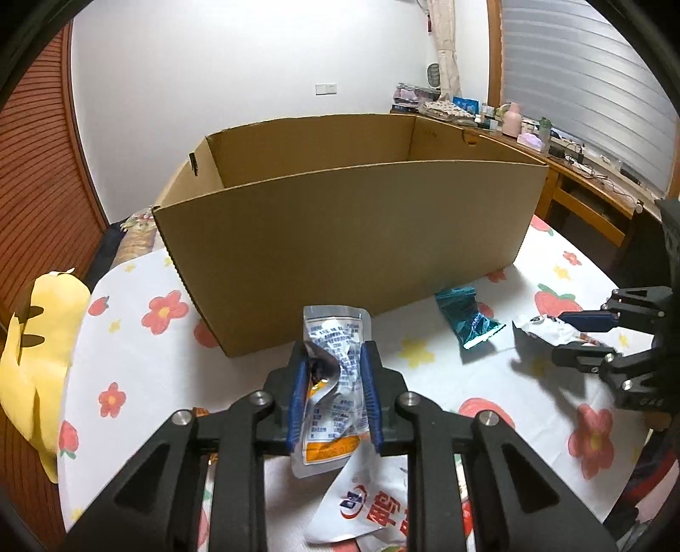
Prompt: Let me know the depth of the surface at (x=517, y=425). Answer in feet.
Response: 0.4

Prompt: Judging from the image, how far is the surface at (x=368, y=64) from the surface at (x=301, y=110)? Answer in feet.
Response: 2.3

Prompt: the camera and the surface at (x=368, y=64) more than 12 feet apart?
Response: Nope.

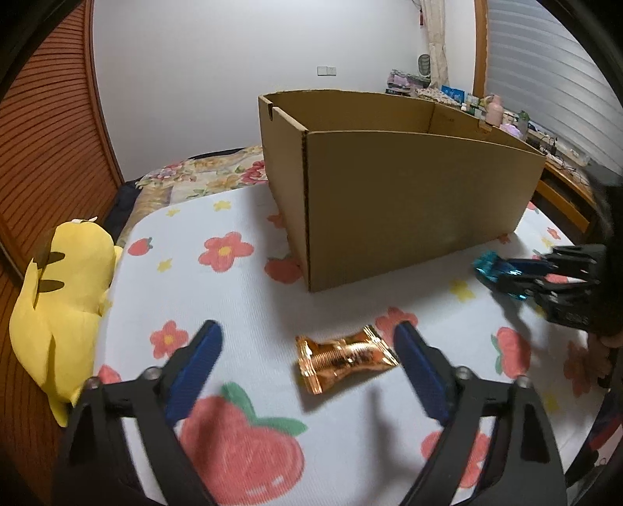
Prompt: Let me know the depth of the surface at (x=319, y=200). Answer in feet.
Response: 0.4

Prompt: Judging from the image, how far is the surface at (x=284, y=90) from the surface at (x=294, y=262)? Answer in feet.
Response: 6.4

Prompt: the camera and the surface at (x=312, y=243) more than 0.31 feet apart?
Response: Yep.

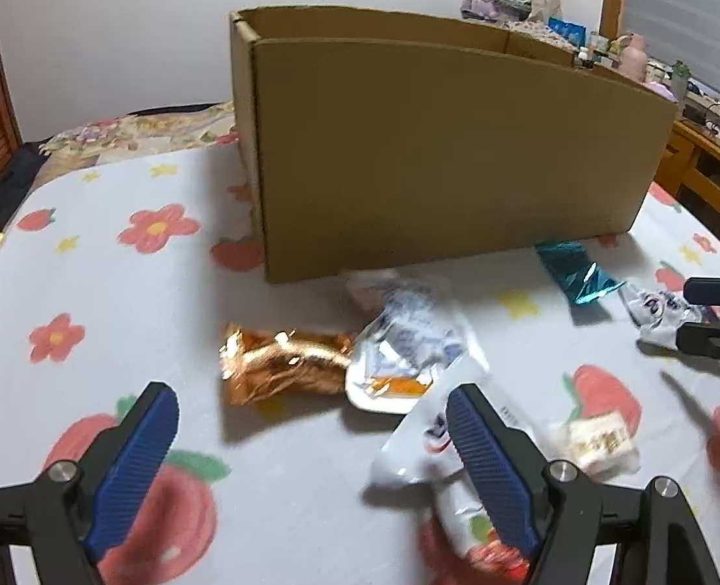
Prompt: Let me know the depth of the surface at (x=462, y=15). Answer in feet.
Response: 6.1

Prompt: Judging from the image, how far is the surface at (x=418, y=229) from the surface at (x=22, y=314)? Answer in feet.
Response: 0.8

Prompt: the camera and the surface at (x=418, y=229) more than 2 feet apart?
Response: Nope.

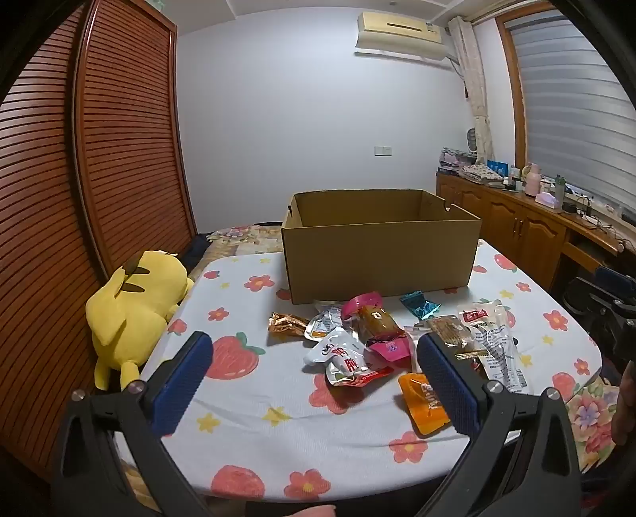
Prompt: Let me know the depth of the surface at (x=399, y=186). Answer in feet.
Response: 7.2

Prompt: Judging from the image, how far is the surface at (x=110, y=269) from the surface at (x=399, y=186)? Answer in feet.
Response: 7.6

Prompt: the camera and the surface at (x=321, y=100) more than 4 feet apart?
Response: Yep.

